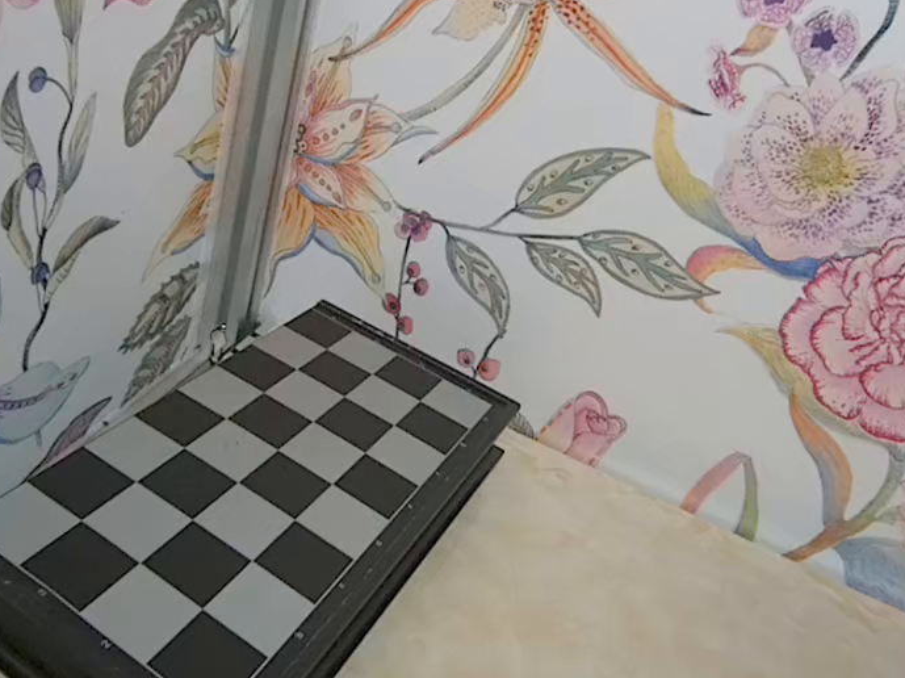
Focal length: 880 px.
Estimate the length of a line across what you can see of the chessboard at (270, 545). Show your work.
Real size ≈ 16.2 cm
Edges: (111, 424), (372, 624)
Apparent size = √((372 − 111)² + (624 − 424)²) = 329 px
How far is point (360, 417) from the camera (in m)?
0.518
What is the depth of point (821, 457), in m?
0.572
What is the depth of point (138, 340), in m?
0.595
